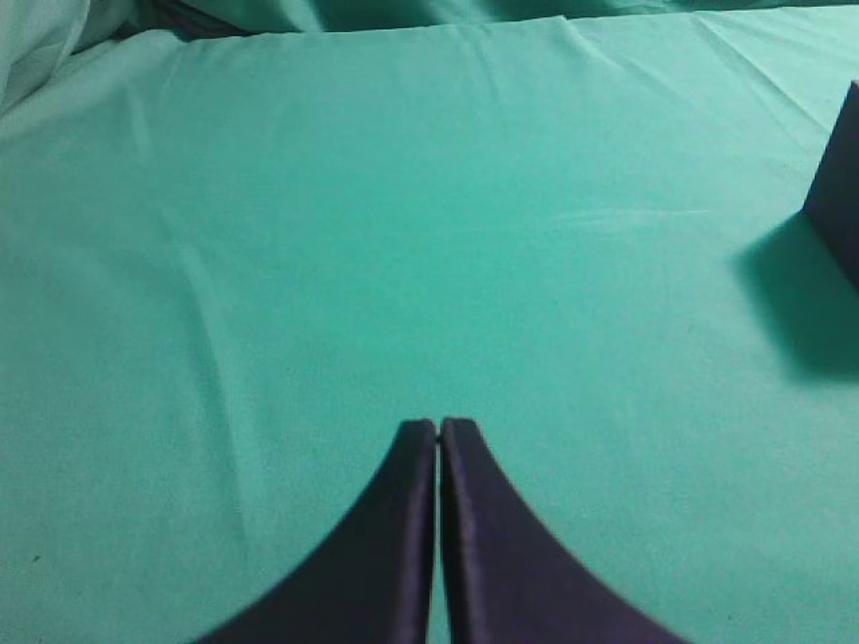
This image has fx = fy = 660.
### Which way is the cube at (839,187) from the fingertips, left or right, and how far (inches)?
right 8.4

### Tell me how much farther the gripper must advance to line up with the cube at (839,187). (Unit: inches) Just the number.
9.9

